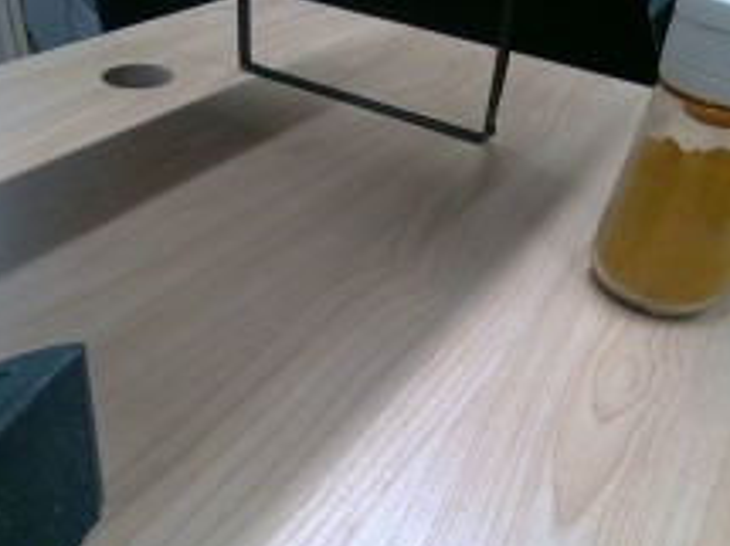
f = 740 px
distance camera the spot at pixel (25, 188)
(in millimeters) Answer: 449 mm
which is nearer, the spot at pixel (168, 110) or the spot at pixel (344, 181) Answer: the spot at pixel (344, 181)
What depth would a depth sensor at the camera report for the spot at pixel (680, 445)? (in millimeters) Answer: 300 mm
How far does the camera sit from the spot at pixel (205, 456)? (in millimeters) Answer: 279 mm
